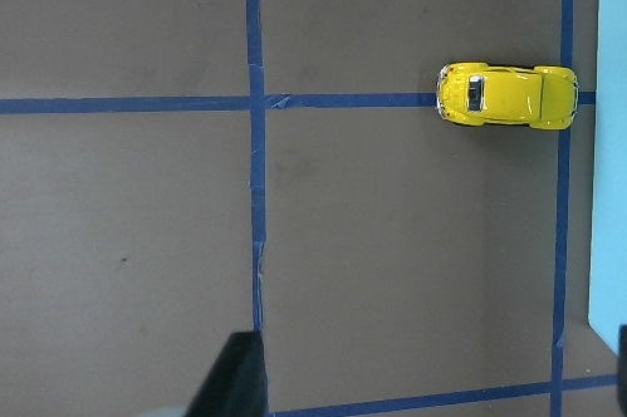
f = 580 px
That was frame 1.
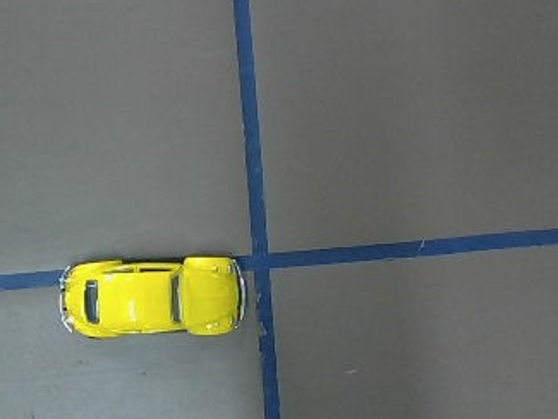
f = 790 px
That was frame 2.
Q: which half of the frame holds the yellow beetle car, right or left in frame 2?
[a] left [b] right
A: a
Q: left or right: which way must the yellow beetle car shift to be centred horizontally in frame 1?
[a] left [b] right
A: a
